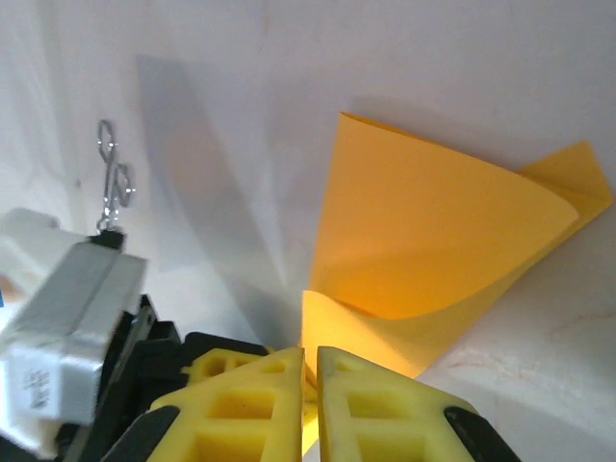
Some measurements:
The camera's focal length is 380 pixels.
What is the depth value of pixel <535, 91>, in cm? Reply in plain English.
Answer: Estimated at 8.9 centimetres.
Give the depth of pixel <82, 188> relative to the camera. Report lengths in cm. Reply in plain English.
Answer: Estimated at 60.1 centimetres.
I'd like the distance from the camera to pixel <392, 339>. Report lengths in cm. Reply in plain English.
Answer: About 13.3 centimetres from the camera.
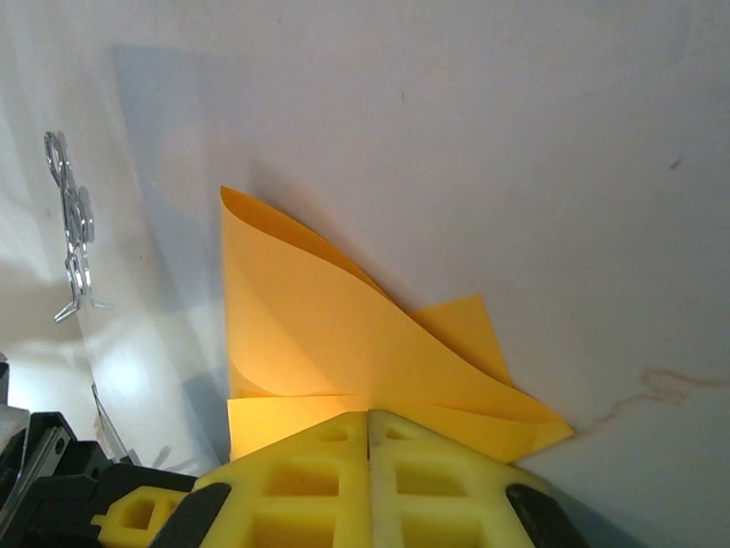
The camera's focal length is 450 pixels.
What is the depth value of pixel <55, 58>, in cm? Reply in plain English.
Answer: Estimated at 29.9 centimetres.
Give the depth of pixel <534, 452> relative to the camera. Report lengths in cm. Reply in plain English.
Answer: Estimated at 6.6 centimetres.
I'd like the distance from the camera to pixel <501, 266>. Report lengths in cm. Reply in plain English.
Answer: About 6.3 centimetres from the camera.
